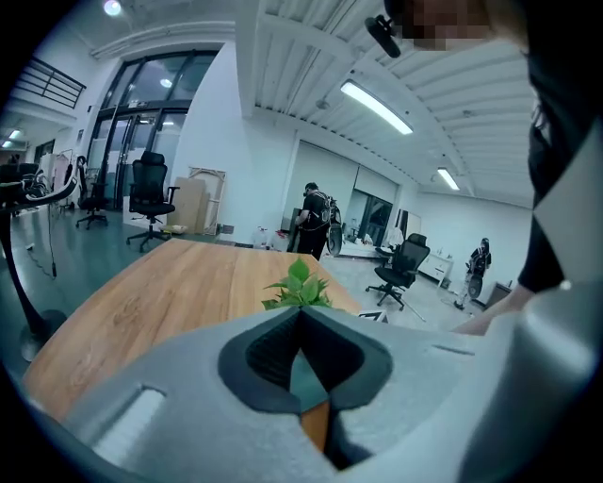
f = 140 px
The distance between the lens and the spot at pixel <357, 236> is 4.20 m.
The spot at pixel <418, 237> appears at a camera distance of 1.90 m.
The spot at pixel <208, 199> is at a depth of 2.30 m.
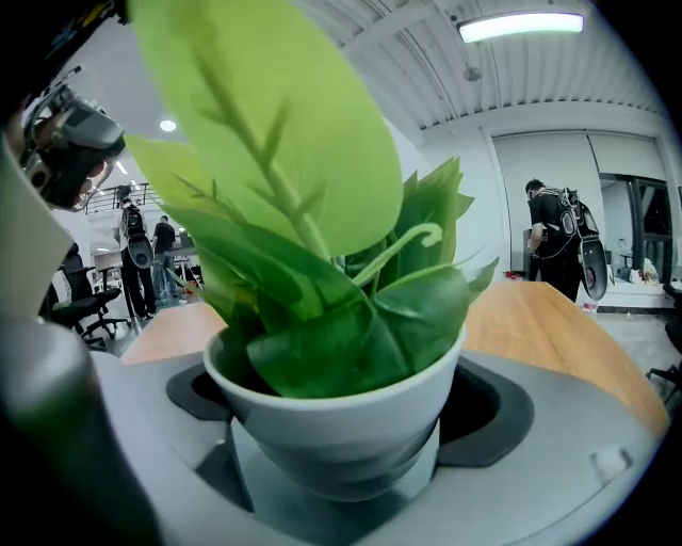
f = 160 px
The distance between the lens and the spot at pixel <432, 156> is 2.15 m.
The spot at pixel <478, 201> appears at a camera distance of 1.82 m.
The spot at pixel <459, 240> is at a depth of 2.13 m.
